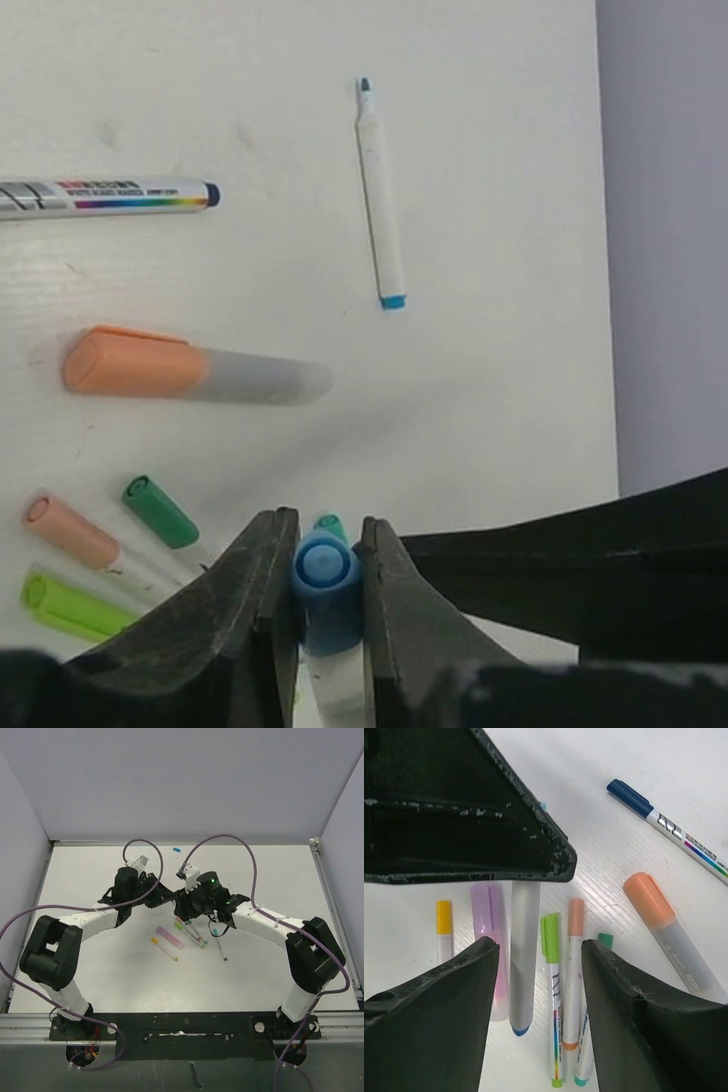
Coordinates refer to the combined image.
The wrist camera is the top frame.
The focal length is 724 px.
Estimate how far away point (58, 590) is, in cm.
22.6
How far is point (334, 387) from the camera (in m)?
0.343
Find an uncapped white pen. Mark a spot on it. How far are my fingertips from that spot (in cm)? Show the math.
Where the fingertips would meet: at (332, 528), depth: about 15.0 cm
Uncapped white pen: at (380, 194), depth: about 36.2 cm
Ahead = object depth - fingertip depth = 36.2 - 15.0 = 21.2 cm
Right of the fingertips: about 1.8 cm
Down from the fingertips: about -14.4 cm
Total distance = sqrt(ahead^2 + right^2 + down^2) = sqrt(21.2^2 + 1.8^2 + (-14.4)^2) = 25.7 cm
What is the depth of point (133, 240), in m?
0.252
